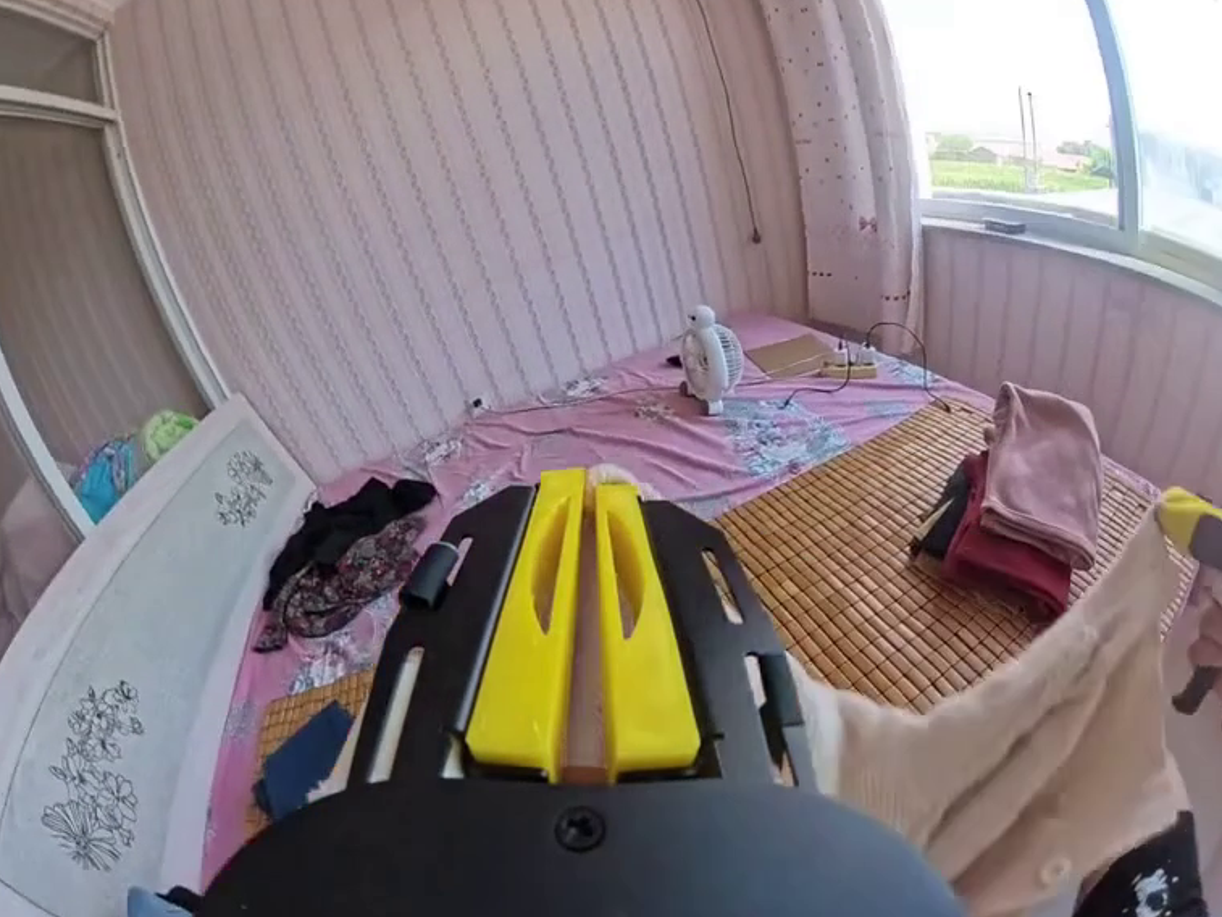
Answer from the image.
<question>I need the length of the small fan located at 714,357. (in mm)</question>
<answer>Physically, the small fan located at 714,357 is about 361 millimetres in length.</answer>
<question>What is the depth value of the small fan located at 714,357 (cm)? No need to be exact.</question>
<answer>In camera coordinates, the small fan located at 714,357 has a depth of 145 centimetres.</answer>
